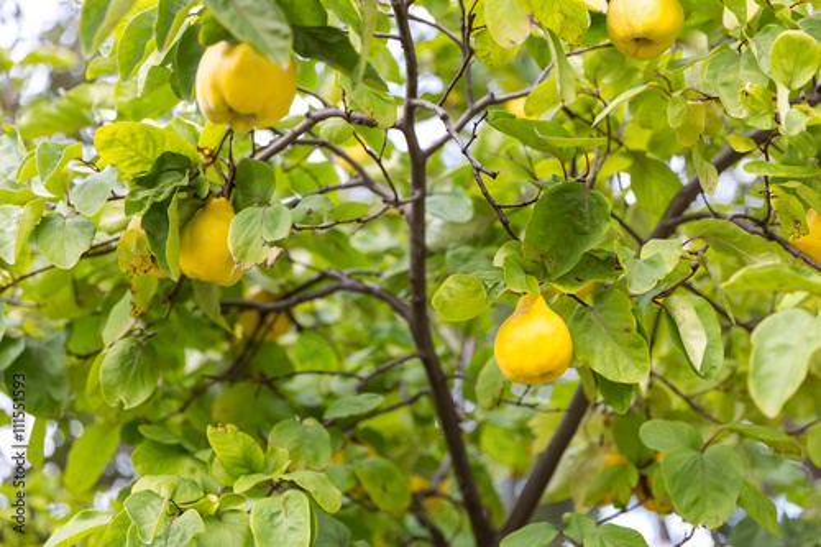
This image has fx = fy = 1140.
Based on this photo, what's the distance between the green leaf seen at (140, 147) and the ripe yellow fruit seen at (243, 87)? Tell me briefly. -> Close to 19.3 cm.
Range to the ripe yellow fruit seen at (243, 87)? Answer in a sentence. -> Its depth is about 86.5 cm.
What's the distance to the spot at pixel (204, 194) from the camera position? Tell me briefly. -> 102.7 cm, roughly.
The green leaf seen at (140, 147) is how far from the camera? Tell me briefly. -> Somewhere near 101.8 cm.
